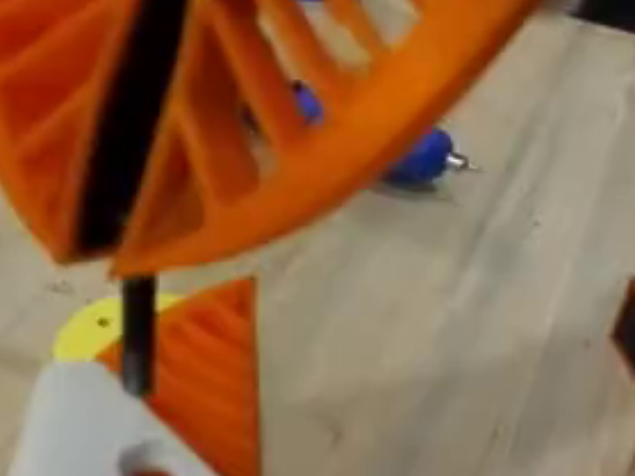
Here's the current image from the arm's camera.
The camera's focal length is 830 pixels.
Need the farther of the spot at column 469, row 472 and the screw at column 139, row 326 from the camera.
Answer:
It's the spot at column 469, row 472.
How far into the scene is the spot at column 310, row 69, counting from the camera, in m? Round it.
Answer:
It's 0.11 m away.
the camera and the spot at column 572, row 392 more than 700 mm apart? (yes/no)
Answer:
No.
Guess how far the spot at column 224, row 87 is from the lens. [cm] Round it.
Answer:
Close to 12 cm.
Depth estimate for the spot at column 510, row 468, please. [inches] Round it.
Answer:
15 in from the camera.
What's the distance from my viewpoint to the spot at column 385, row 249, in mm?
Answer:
515 mm from the camera.
